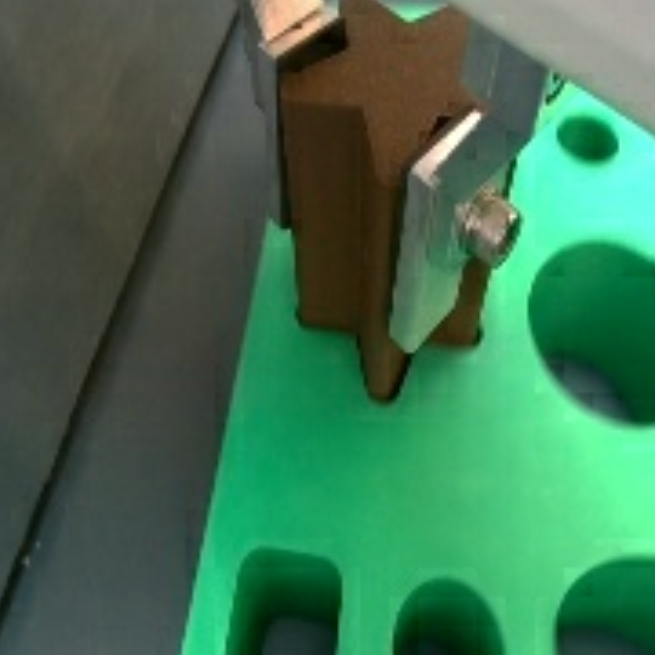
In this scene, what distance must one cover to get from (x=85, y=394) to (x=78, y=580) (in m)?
0.057

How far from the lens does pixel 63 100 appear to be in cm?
23.9

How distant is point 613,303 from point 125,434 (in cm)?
17.9

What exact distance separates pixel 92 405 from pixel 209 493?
0.057 m

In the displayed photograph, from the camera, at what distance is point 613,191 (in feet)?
0.624

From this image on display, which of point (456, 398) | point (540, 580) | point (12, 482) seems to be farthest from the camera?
point (12, 482)

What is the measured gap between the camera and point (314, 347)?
0.165m

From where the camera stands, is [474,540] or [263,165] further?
[263,165]

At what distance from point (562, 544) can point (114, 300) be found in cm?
18.5

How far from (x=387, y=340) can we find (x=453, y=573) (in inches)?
1.78

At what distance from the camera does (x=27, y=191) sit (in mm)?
219

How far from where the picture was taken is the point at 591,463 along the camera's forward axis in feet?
0.480

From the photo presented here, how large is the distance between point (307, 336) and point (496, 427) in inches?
2.21

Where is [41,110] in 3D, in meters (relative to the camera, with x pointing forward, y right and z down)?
(0.230, -0.115, -0.065)

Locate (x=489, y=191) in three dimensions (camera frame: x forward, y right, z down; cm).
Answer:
(11.1, 3.1, -2.0)

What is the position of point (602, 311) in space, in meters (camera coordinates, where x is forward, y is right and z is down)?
(0.195, 0.094, -0.004)

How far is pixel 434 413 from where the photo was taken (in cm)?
15.4

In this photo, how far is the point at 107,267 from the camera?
24.0 cm

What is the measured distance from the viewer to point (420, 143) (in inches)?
4.79

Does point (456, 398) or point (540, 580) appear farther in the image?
point (456, 398)

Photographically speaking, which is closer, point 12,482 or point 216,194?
point 12,482

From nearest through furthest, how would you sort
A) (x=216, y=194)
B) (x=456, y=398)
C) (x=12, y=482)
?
1. (x=456, y=398)
2. (x=12, y=482)
3. (x=216, y=194)

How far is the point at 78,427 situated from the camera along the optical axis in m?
0.218
